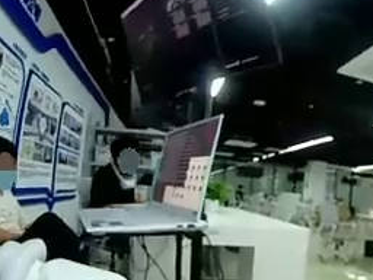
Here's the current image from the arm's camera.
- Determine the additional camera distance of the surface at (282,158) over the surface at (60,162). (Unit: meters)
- approximately 1.44 metres
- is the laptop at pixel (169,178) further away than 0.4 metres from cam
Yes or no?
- yes
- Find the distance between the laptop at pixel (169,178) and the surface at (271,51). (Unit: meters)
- approximately 0.44 metres
